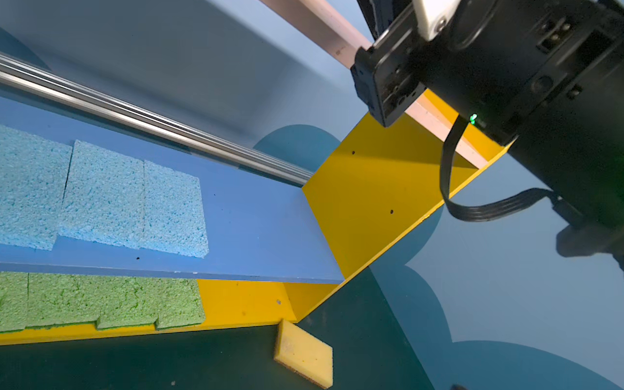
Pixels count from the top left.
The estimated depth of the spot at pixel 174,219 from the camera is 355 mm.
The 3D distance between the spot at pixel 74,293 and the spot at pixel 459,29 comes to 423 mm.
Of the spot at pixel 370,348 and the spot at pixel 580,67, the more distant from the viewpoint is the spot at pixel 370,348.
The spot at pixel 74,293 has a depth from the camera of 345 mm.
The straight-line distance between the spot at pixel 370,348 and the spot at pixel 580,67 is 684 mm.
